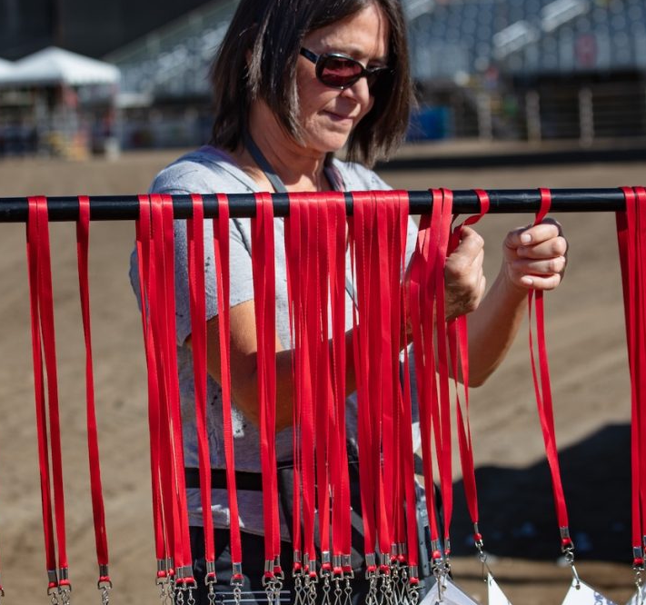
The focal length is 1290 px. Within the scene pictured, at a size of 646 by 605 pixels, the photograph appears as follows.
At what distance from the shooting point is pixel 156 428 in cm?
204

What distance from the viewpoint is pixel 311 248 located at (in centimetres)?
208

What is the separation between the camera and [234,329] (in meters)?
2.07

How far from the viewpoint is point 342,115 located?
2200mm

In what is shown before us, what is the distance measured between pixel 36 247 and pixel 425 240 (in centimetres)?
63

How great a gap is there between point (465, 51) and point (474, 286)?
29.5 meters

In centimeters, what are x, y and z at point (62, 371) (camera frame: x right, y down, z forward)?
(-197, 52, 967)

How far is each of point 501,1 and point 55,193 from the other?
18.6 m

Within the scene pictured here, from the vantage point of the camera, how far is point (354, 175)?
2411 mm

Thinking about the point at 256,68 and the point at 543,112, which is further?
the point at 543,112

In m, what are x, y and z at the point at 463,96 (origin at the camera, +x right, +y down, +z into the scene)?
(3.16, -4.62, 29.19)

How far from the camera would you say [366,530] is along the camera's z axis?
6.95 feet

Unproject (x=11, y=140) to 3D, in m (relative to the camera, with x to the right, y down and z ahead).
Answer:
(-6.78, -3.53, 27.99)

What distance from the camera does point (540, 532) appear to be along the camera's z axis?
6101 millimetres

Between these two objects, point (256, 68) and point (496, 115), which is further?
point (496, 115)

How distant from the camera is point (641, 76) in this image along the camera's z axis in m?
27.8

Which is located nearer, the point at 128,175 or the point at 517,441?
the point at 517,441

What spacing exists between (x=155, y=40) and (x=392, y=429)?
135 feet

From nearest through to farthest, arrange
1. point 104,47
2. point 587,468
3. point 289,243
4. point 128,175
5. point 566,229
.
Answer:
point 289,243 < point 587,468 < point 566,229 < point 128,175 < point 104,47

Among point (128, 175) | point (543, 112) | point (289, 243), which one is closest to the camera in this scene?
point (289, 243)

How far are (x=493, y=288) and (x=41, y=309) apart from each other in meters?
0.76

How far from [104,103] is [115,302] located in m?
22.8

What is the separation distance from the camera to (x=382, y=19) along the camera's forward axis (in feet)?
7.28
